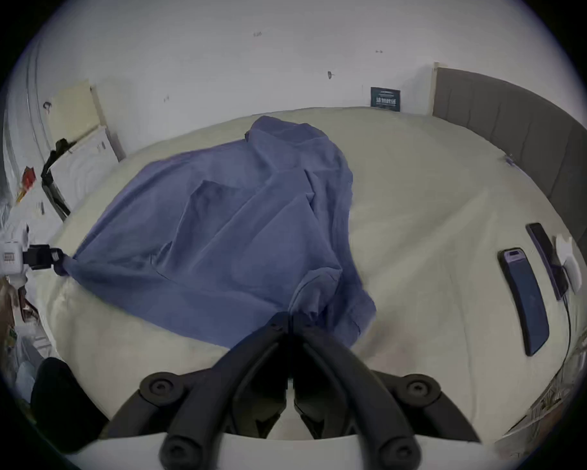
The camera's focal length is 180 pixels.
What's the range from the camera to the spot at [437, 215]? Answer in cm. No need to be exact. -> Maybe 19 cm.
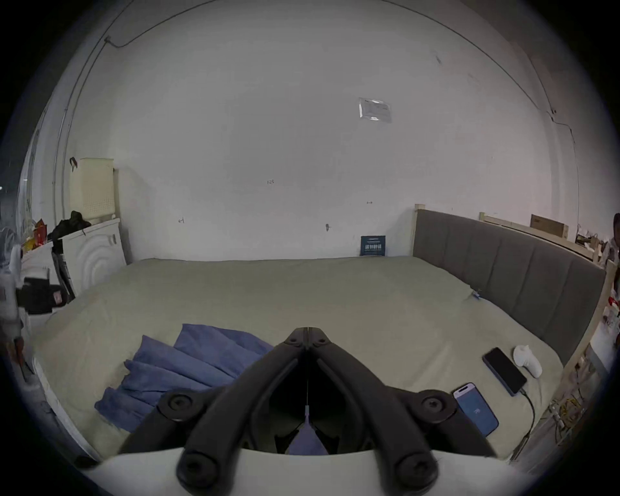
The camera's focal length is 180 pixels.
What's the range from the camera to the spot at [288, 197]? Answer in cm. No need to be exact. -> Maybe 106 cm.
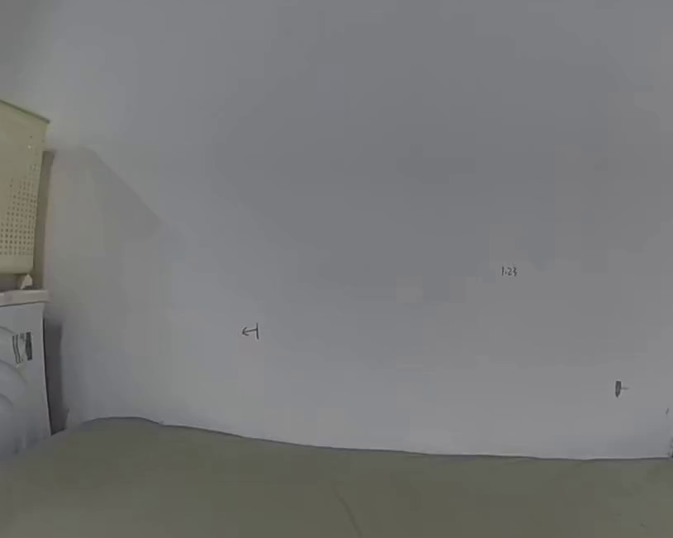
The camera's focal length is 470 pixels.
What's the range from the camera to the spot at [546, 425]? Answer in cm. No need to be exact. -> Maybe 108 cm.
